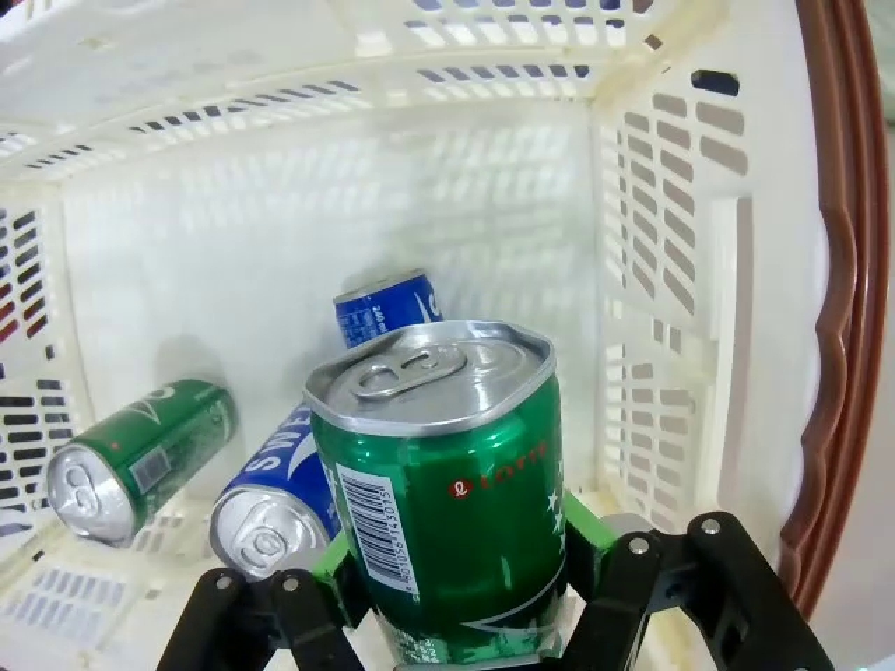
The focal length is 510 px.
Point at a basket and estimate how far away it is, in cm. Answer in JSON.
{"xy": [641, 181], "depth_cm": 20.7}
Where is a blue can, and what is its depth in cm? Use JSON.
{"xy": [389, 304], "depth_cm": 23.6}
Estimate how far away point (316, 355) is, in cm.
29.5
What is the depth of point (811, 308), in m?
0.094
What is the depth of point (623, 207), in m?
0.235
